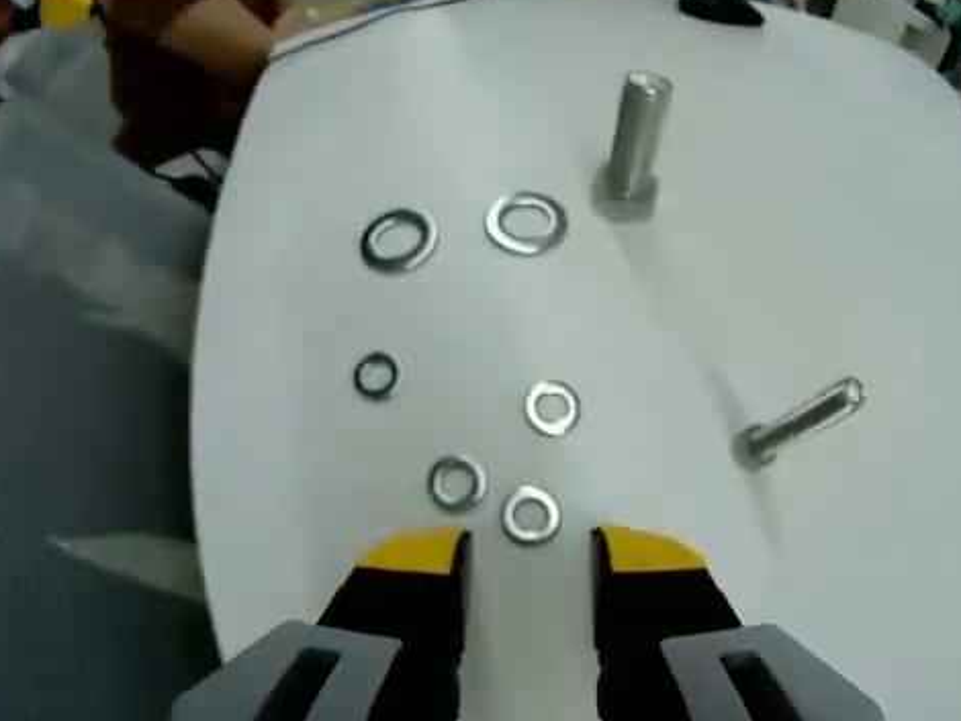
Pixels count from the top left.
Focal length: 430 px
What is the depth value of the small washer at <528, 495>? Use centimeters. Round it. Reply in plain English.
The small washer at <528, 495> sits 13 centimeters from the camera.
How far should the jaws open to grab the small washer at <528, 495>? Use centimeters. Round it. Reply in plain English.
The small washer at <528, 495> is approximately 2 centimeters in width.
